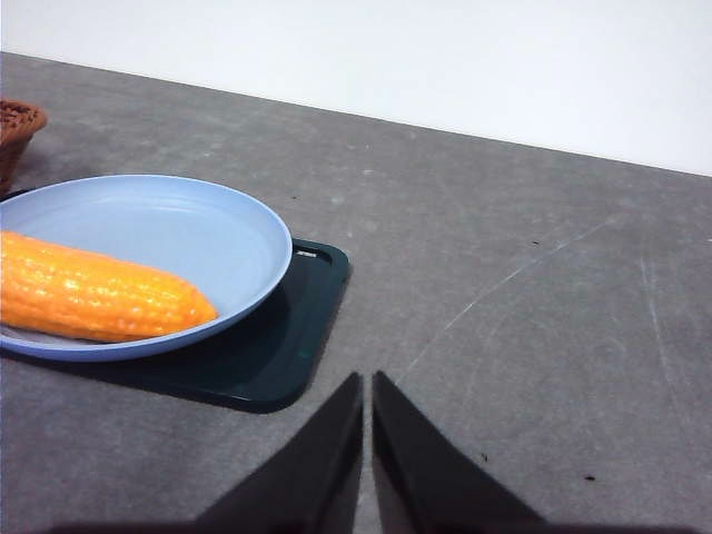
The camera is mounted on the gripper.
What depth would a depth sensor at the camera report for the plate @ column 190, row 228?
That's 15.0 inches.
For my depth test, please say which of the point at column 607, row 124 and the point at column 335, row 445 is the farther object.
I'd go with the point at column 607, row 124.
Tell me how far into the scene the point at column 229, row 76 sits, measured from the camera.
About 27.8 inches.
